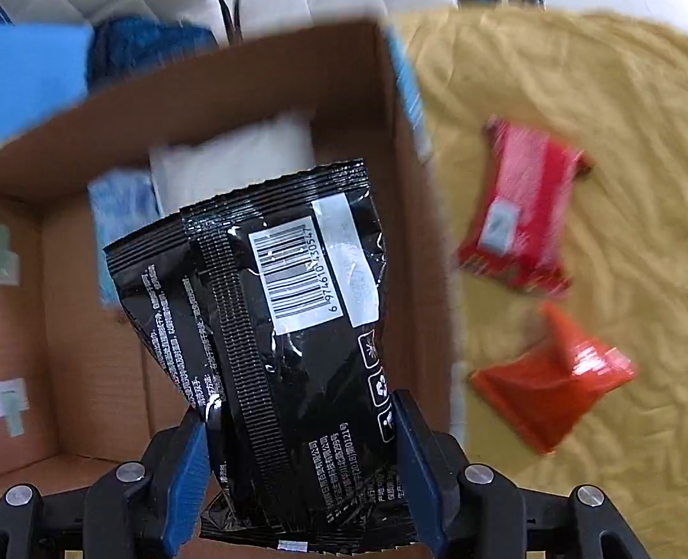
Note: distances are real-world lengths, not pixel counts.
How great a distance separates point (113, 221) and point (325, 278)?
19.3 cm

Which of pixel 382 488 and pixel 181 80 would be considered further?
pixel 181 80

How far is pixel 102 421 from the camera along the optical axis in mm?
259

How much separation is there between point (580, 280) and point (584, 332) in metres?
0.03

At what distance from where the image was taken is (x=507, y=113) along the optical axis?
0.24m

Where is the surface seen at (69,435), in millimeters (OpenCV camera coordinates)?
(-238, 137, 263)

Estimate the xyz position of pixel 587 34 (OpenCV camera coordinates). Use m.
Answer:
(0.210, -0.204, 0.235)

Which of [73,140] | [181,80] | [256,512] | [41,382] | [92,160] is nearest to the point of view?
[256,512]

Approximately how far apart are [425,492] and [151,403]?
244mm

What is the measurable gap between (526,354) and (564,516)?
18.1 centimetres

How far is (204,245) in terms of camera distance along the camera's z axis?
9.7 cm

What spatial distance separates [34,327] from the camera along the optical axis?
264 millimetres

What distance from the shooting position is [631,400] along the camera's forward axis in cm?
21.5

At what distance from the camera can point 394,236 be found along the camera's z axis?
23.8 centimetres

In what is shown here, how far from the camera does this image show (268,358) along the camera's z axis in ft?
0.32

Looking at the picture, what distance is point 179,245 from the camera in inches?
3.82

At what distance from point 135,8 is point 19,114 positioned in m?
0.34

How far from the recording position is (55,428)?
0.873 feet

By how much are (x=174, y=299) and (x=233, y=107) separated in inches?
6.04

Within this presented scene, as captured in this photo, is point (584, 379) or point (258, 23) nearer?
point (584, 379)

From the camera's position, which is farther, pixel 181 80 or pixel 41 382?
pixel 41 382

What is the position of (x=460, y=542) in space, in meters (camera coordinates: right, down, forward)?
(0.023, 0.049, 0.060)

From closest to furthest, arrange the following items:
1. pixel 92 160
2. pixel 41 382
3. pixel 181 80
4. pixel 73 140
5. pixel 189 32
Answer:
pixel 181 80 → pixel 73 140 → pixel 92 160 → pixel 41 382 → pixel 189 32
